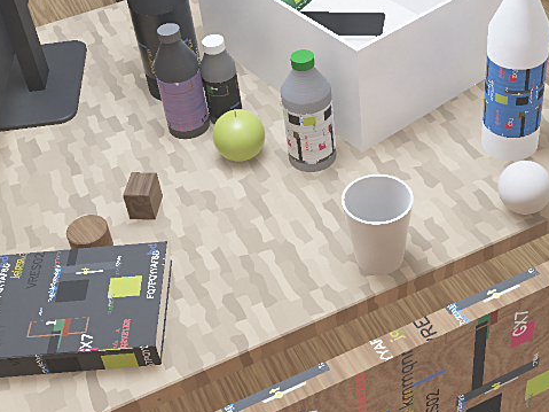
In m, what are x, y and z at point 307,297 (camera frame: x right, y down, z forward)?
(0.039, 0.108, 1.041)

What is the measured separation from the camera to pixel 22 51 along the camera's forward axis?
4.383 feet

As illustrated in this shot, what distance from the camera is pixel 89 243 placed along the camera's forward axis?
109.8 centimetres

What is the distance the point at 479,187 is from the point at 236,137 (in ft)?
1.08

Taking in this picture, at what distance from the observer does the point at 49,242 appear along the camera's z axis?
1.16 metres

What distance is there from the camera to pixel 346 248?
1091 mm

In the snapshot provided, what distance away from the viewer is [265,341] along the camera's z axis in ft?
3.29

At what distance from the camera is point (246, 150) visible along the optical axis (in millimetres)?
1193

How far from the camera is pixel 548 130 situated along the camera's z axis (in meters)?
1.21

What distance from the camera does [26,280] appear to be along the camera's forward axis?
3.488ft

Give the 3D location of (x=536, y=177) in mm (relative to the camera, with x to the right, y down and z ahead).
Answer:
(318, -34, 1054)

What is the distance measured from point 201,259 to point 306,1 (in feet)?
1.72

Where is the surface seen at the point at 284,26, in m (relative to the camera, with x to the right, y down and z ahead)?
(0.014, -0.250, 1.220)

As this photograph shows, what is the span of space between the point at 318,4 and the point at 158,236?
1.888 ft

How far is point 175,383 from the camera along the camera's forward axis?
98.0cm

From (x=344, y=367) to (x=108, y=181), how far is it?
0.68m

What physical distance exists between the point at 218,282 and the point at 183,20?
415 mm
